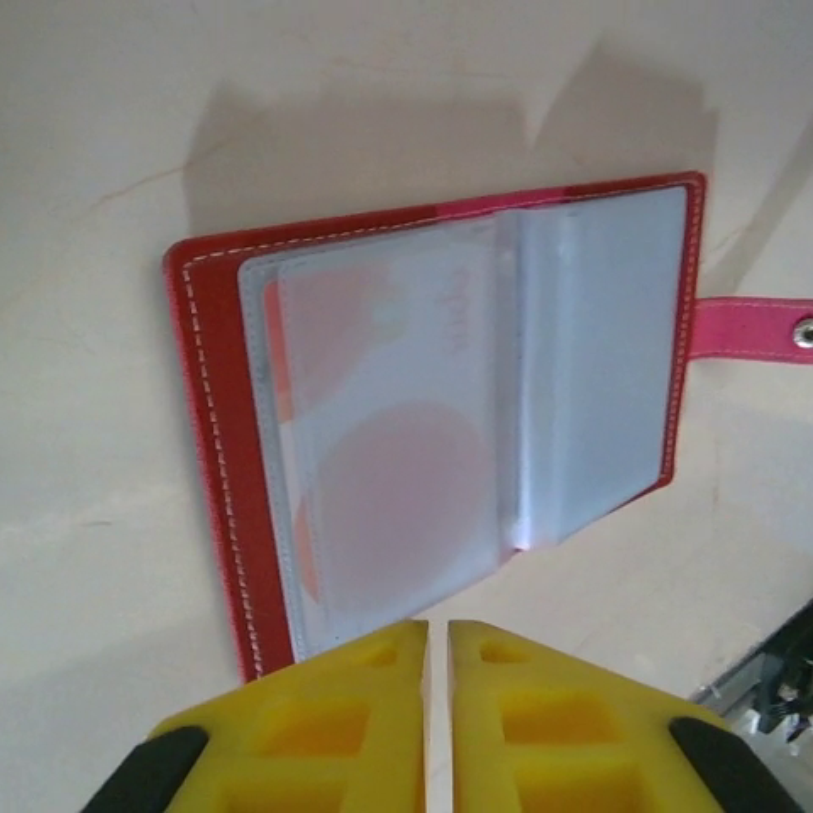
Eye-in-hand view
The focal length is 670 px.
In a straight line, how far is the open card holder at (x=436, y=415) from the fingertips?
about 2.7 inches
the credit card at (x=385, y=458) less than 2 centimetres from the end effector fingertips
nope
